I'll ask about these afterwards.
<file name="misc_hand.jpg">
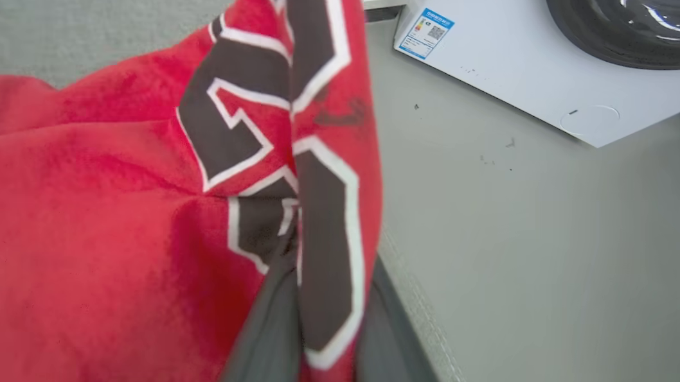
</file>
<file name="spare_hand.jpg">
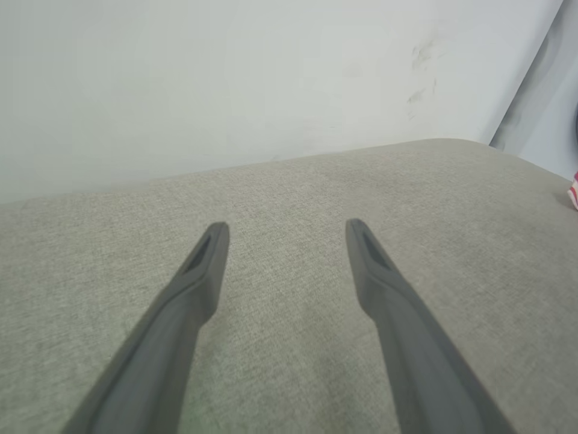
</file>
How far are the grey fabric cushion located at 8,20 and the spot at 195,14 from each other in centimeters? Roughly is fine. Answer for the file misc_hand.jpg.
roughly 9 centimetres
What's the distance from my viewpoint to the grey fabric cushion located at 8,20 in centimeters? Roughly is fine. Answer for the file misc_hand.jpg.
roughly 13 centimetres
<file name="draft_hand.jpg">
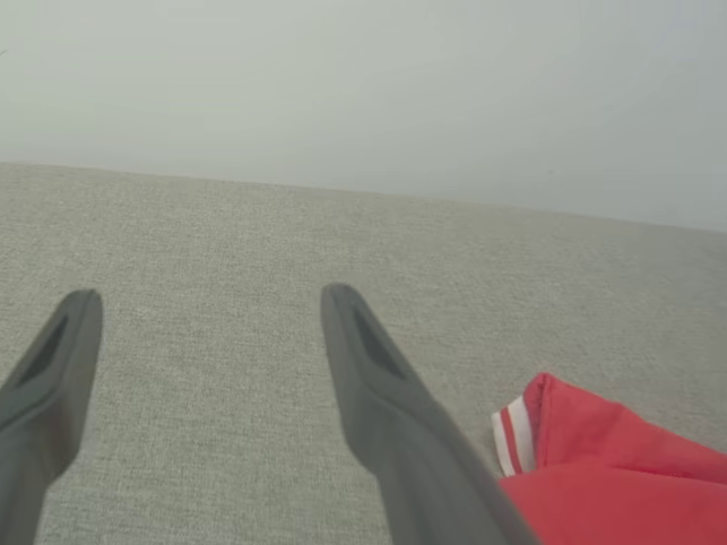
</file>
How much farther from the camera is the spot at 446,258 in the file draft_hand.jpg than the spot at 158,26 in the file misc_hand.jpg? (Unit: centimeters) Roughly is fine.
24 centimetres
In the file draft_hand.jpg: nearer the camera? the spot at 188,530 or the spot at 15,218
the spot at 188,530
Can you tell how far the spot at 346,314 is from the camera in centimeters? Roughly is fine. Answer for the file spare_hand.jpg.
roughly 15 centimetres
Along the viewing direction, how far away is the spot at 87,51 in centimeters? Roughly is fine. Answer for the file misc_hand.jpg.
roughly 14 centimetres
